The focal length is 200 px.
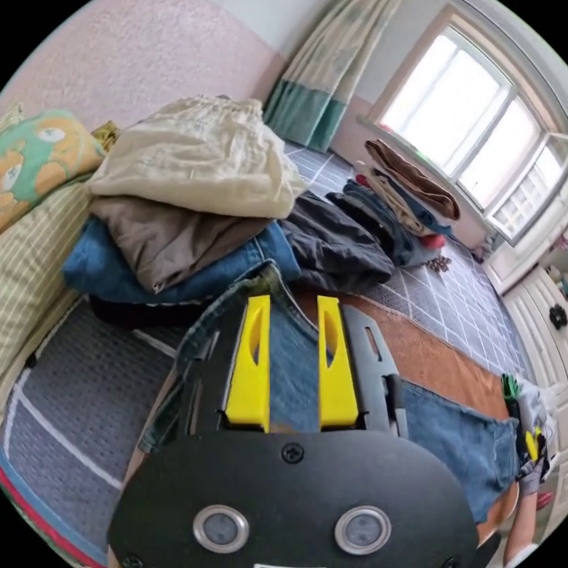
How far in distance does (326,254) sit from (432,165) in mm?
2525

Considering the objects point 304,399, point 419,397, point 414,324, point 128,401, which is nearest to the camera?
point 128,401

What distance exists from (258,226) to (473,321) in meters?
1.389

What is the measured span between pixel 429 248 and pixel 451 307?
0.379m

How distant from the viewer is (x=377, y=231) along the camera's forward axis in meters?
0.778

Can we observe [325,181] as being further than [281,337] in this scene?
Yes

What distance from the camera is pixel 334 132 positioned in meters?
1.696

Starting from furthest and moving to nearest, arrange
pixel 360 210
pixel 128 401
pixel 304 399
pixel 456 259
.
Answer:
pixel 456 259, pixel 360 210, pixel 304 399, pixel 128 401

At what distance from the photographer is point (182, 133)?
0.921 ft

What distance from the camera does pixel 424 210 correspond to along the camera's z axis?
640 mm

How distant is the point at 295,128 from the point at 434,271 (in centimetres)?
177.4

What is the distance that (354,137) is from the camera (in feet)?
6.049

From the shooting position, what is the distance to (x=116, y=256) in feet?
0.698

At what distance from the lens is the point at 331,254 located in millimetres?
454

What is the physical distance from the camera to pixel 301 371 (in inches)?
13.79

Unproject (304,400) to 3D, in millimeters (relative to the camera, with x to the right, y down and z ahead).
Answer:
(35, 203, 315)

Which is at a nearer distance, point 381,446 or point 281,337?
point 381,446

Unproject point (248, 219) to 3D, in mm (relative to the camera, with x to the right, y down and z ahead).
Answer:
(-56, -101, 306)

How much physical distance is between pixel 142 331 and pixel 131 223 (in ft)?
0.616

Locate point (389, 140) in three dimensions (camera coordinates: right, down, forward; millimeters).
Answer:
(1147, -1642, 1756)

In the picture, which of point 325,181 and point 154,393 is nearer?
point 154,393

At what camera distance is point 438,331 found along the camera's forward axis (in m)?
0.646

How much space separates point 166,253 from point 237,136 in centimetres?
26.1
